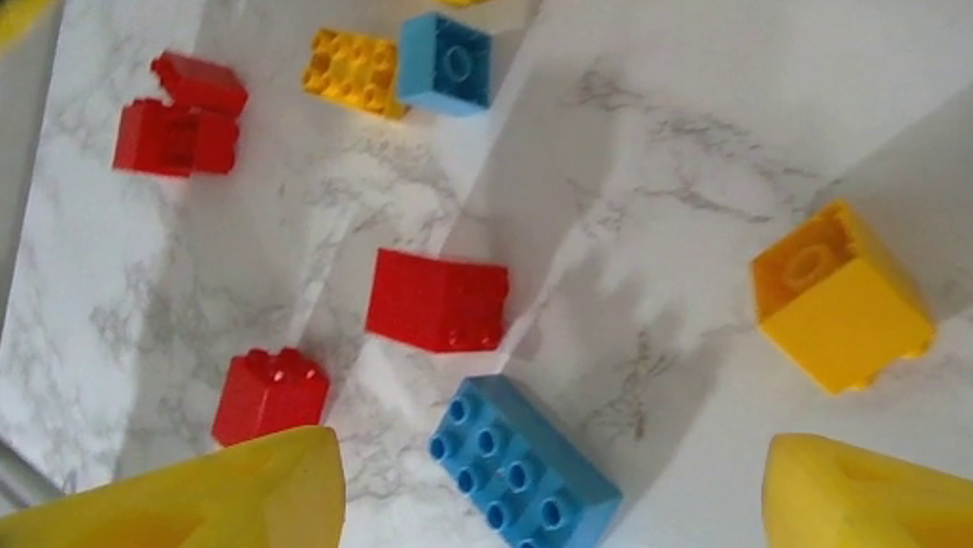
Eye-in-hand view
What lateral offset separates the blue lego at pixel [535, 488] from the gripper's fingertips? Use centimeters.
left: 0.6 cm
Distance, please: fingertips to the red lego at pixel [429, 303]. Use centimeters.
approx. 16.5 cm
The blue lego at pixel [535, 488]: how far in front of the fingers, along the direction the hand points? Use centimeters.
approx. 10.0 cm
The gripper tips — how far from the yellow lego at pixel [841, 308]? Use centimeters.
approx. 10.8 cm
